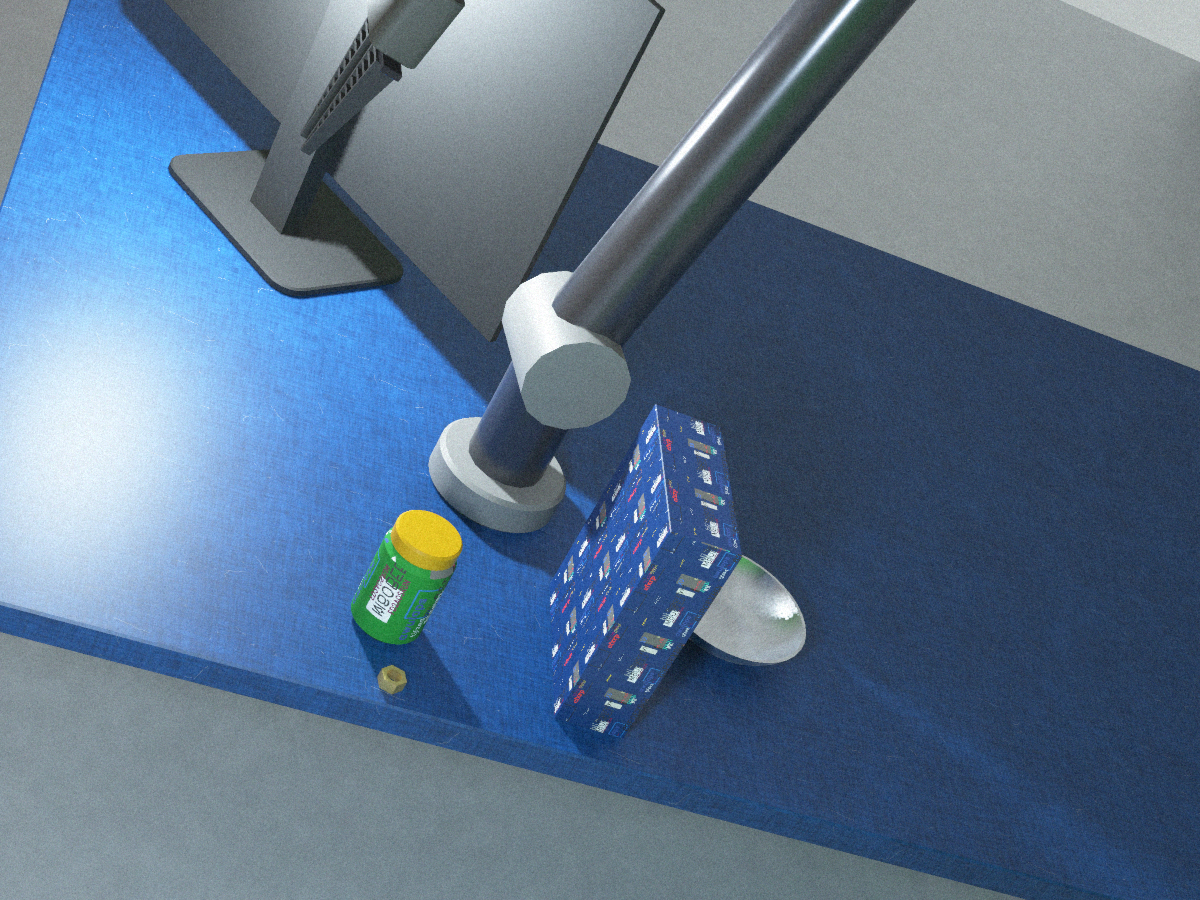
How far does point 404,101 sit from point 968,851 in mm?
850

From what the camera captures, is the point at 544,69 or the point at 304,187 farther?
the point at 304,187

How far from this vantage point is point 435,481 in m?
1.70

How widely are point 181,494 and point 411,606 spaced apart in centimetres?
21.9

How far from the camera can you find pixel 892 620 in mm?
1860

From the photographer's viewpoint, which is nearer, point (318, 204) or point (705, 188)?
point (705, 188)

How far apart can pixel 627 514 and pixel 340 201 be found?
2.057 ft

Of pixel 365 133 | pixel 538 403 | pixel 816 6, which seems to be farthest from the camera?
pixel 365 133

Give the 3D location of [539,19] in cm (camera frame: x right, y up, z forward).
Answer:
(-5.3, 37.5, 165.5)

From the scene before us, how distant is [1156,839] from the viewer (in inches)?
69.85

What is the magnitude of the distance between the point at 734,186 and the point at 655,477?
244 mm

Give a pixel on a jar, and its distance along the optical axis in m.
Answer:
(407, 577), 1.468 m

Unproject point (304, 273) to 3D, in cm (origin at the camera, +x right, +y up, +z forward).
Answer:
(-28.8, 17.2, 185.3)

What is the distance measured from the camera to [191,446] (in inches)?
62.81

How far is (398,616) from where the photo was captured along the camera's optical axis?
149.1 centimetres

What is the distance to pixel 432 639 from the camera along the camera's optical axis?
5.064ft

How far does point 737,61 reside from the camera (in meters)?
4.56

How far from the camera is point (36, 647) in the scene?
2190 mm

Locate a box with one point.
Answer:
(642, 572)
